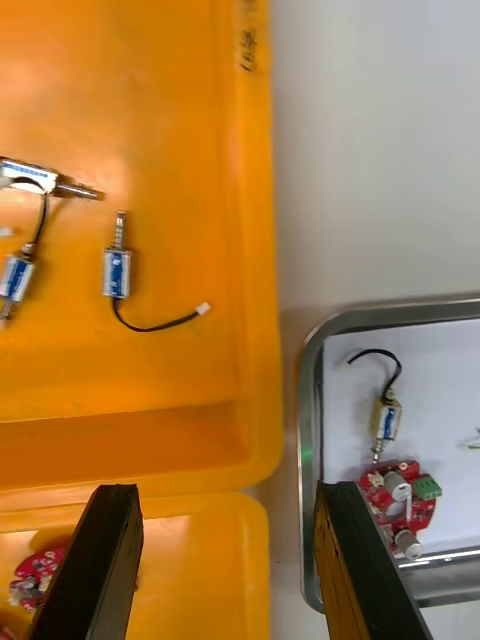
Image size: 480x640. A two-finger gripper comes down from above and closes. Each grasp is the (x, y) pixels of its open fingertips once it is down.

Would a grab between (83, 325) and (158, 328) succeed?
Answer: No

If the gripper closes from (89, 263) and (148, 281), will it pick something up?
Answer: Yes

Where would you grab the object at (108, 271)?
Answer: [[90, 266], [150, 271]]

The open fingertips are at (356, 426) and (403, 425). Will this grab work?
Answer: Yes

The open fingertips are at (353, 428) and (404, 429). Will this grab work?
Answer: Yes

